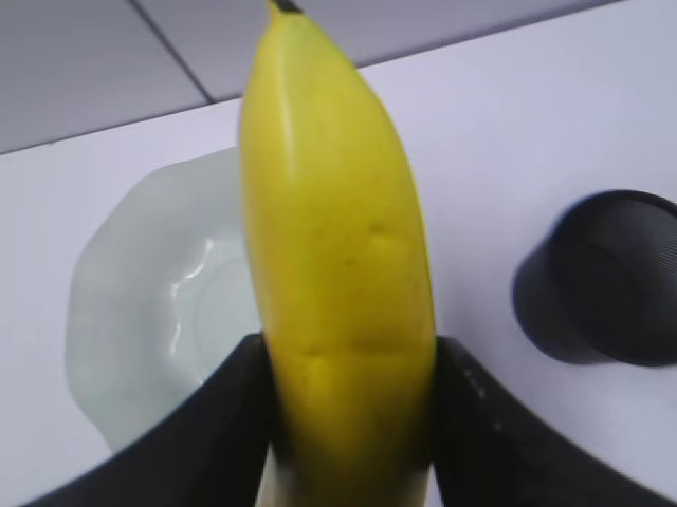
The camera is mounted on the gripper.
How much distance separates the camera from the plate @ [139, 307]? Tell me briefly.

It's about 14.0 in away.

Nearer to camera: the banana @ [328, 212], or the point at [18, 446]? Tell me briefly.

The banana @ [328, 212] is nearer.

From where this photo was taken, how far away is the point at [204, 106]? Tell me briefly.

It's about 16.6 in away.

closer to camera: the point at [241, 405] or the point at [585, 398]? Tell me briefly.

The point at [241, 405] is closest.

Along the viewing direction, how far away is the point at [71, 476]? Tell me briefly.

I'd say 13.8 in.

